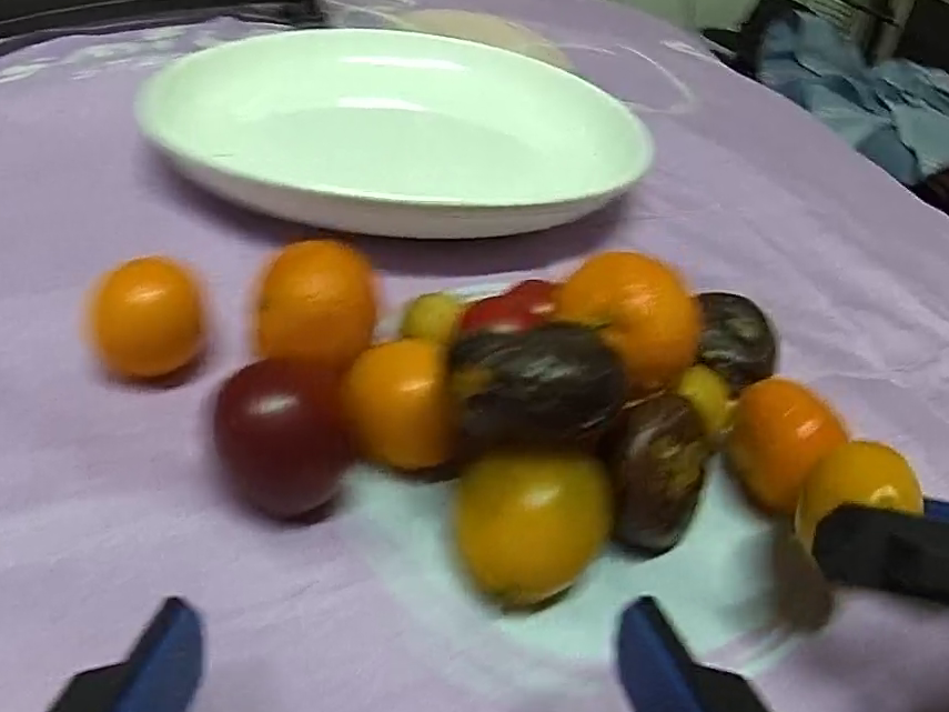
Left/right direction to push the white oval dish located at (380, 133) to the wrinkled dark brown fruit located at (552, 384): right.
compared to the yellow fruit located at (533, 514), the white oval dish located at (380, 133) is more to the left in this shot.
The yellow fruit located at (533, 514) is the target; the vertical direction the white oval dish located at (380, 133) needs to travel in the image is down.
